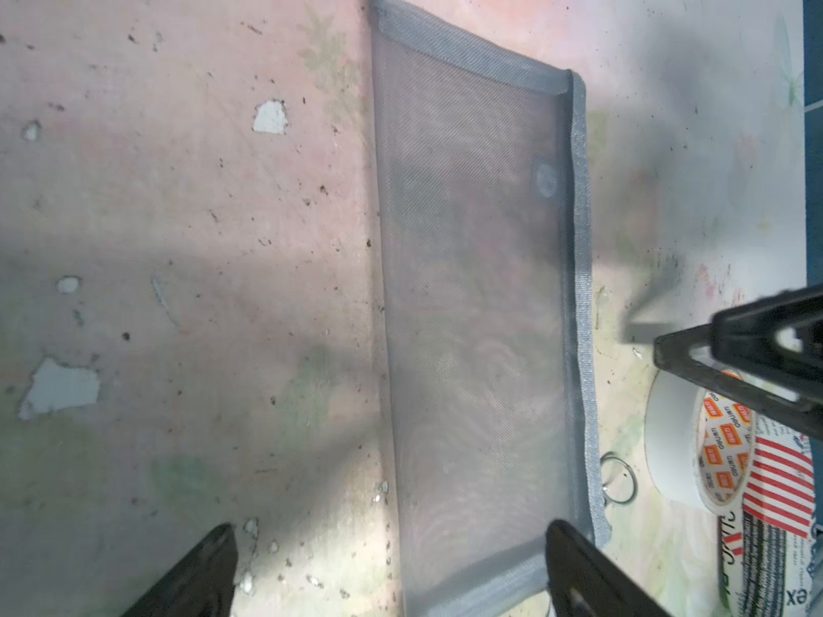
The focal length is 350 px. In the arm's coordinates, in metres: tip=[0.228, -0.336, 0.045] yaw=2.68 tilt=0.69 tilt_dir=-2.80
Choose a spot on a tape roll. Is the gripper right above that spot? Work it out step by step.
Tape roll: at (695, 474)
Where the gripper would land: (346, 482)
Offset right in the image ≈ 0.203 m
Offset up in the image ≈ -0.026 m (measured parallel to the ground, though from here the point appears above the landing spot)
Image right, in the arm's axes = (cos(yaw), sin(yaw)) = (cos(2.68), sin(2.68)) = (-0.895, 0.445)
Image up, in the arm's axes = (-sin(yaw), cos(yaw)) = (-0.445, -0.895)
Move = offset right * image right + offset up * image up = 0.203 * (-0.895, 0.445) + (-0.026) * (-0.445, -0.895) = (-0.170, 0.114) m
Target = tip + move = (0.228, -0.336) + (-0.170, 0.114) = (0.058, -0.222) m
Length of the move = sqrt((-0.170)^2 + 0.114^2) = 0.205 m
Lined up (within 0.02 m)? 0.205 >= 0.02, so no
